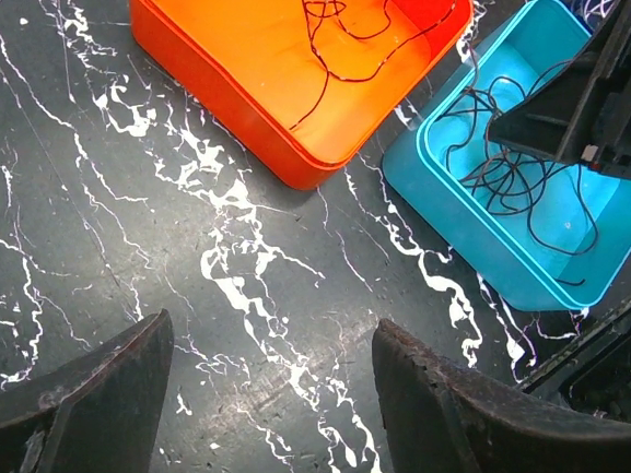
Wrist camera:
Should you shift left or right to be lined up with the orange tray at pixel (231, 44)?
left

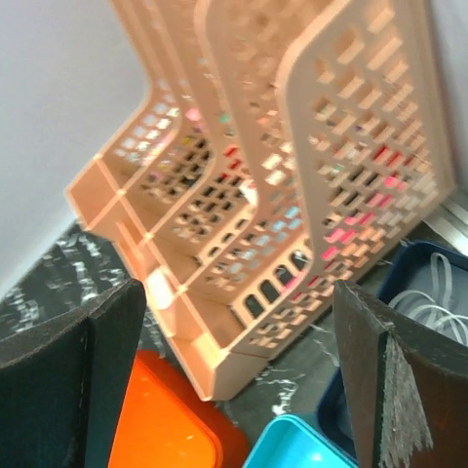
Should you shift left or right to be lined up with the peach slotted file rack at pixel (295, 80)?
right

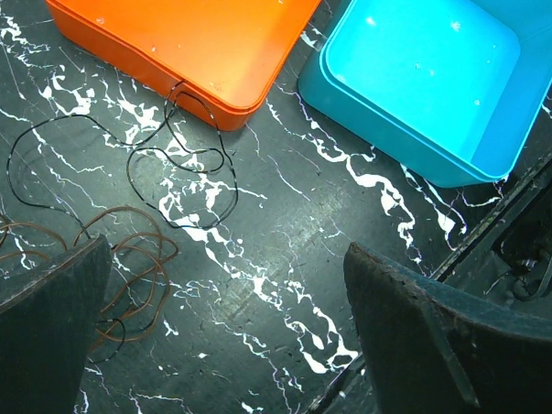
Should you shift left or right to be lined up with the orange tray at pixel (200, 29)?
left

